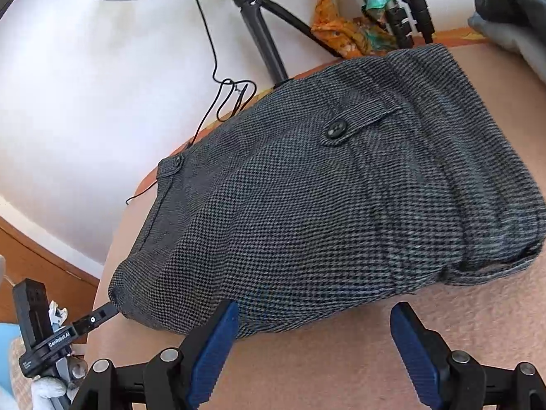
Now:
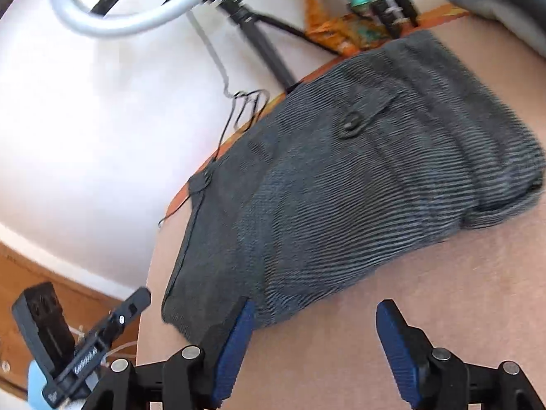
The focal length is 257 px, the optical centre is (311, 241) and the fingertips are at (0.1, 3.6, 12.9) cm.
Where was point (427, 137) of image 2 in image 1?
[416, 167]
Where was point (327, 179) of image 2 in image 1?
[295, 190]
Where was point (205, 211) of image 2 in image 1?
[171, 200]
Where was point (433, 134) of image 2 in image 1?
[424, 165]
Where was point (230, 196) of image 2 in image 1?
[196, 189]
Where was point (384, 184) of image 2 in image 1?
[357, 216]
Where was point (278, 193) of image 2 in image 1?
[240, 194]
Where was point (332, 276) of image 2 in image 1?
[282, 310]
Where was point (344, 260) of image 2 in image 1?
[296, 295]
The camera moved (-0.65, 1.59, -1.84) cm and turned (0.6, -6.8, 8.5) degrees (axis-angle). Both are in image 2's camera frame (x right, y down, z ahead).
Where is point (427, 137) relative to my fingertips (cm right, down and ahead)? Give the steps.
In image 1: (416, 167)
Lens distortion: too large to triangulate
Depth by eye ≈ 11.7 cm
Right of the camera ≈ 6.1 cm
Down from the camera ≈ -5.5 cm
Offset = (right, down, depth) - fingertips = (6.1, -5.5, 11.7) - (0.1, 3.6, 12.9) = (6.0, -9.1, -1.2) cm
Is that point where the fingertips would close? no
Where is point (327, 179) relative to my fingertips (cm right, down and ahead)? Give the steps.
In image 1: (295, 190)
Lens distortion: too large to triangulate
Depth by eye ≈ 16.5 cm
Right of the camera = (x - centre x) · depth / focal length = (327 - 311) · 16.5 / 257 = 1.0 cm
Down from the camera = (y - centre y) · depth / focal length = (179 - 241) · 16.5 / 257 = -4.0 cm
Offset = (right, down, depth) - fingertips = (1.0, -4.0, 16.5) - (0.1, 3.6, 12.9) = (0.9, -7.6, 3.6) cm
Is that point where the fingertips would close? no
